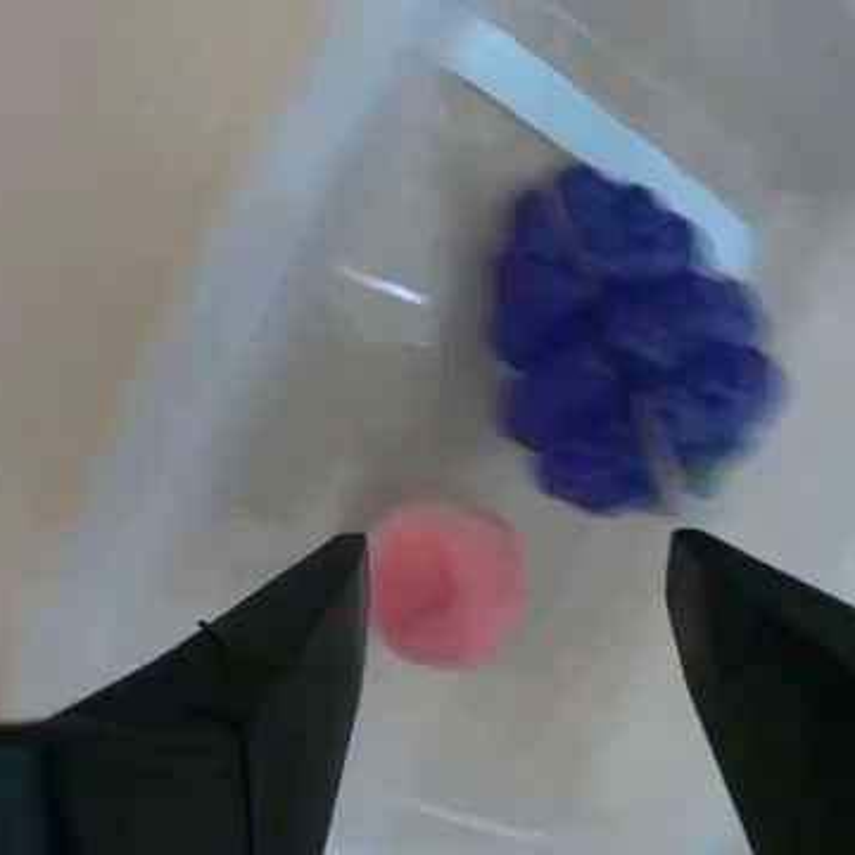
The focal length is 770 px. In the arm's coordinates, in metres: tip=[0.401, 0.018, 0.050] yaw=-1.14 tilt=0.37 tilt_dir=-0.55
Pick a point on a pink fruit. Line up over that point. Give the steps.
Pink fruit: pixel (445, 585)
Where the gripper would land: (410, 479)
Gap right in the image ≈ 0.005 m
Gap up in the image ≈ -0.020 m
Image right, in the arm's axes = (cos(yaw), sin(yaw)) = (cos(-1.14), sin(-1.14)) = (0.418, -0.909)
Image up, in the arm's axes = (-sin(yaw), cos(yaw)) = (0.909, 0.418)
Move = gap right × image right + gap up × image up = 0.005 × (0.418, -0.909) + (-0.020) × (0.909, 0.418) = (-0.016, -0.013) m
Goal = tip + move = (0.401, 0.018) + (-0.016, -0.013) = (0.385, 0.005) m
Distance to move = √((-0.016)² + (-0.013)²) = 0.021 m
Already lined up (within 0.02 m)? 0.021 ≥ 0.02, so no
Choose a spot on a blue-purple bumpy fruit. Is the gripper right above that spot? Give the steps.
Blue-purple bumpy fruit: pixel (635, 338)
Where the gripper would land: (410, 479)
Gap right in the image ≈ 0.027 m
Gap up in the image ≈ 0.030 m
Image right, in the arm's axes = (cos(yaw), sin(yaw)) = (cos(-1.14), sin(-1.14)) = (0.418, -0.909)
Image up, in the arm's axes = (-sin(yaw), cos(yaw)) = (0.909, 0.418)
Move = gap right × image right + gap up × image up = 0.027 × (0.418, -0.909) + 0.030 × (0.909, 0.418) = (0.039, -0.012) m
Goal = tip + move = (0.401, 0.018) + (0.039, -0.012) = (0.440, 0.006) m
Distance to move = √(0.039² + (-0.012)²) = 0.041 m
Lined up (within 0.02 m)? 0.041 ≥ 0.02, so no
